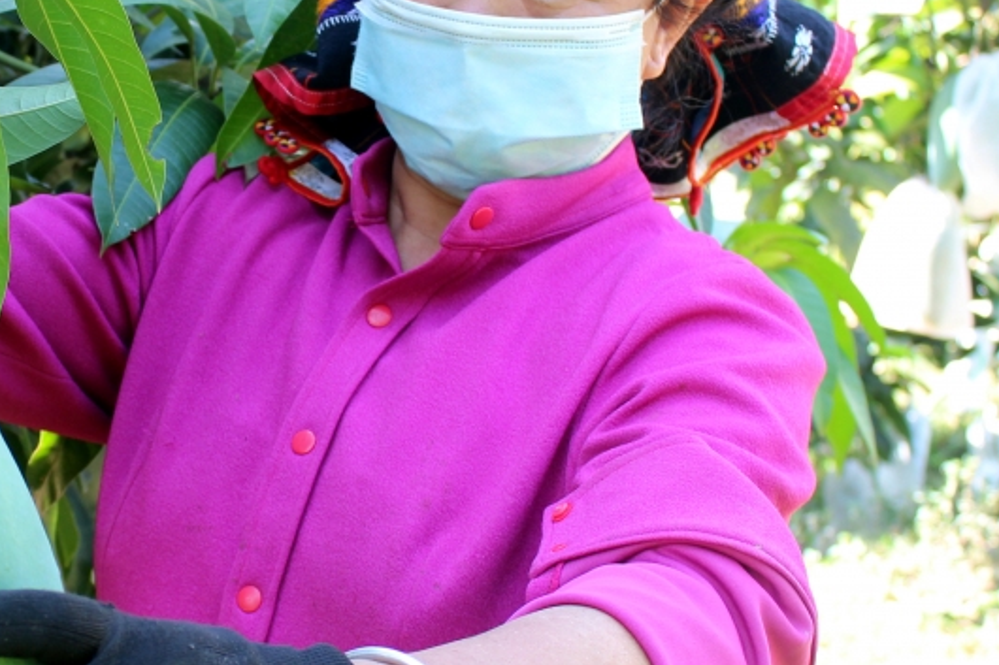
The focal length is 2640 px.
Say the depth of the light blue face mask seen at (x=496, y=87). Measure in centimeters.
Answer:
140.6cm
